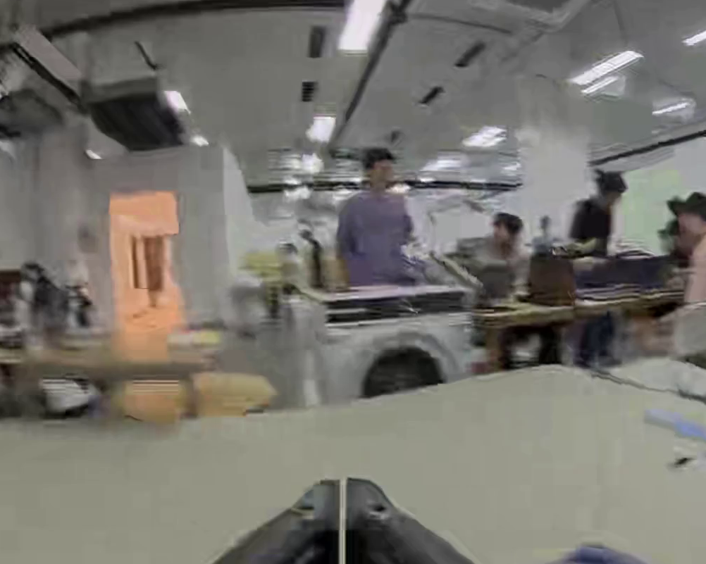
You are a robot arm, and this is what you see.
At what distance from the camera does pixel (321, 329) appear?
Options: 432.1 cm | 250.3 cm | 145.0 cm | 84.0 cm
145.0 cm

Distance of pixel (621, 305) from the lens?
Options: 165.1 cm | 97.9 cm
165.1 cm

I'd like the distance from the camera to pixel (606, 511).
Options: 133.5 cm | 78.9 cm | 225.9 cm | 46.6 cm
46.6 cm

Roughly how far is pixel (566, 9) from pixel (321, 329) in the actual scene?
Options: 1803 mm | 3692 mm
3692 mm

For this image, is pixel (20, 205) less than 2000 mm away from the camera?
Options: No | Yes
No

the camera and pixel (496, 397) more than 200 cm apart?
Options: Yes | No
No

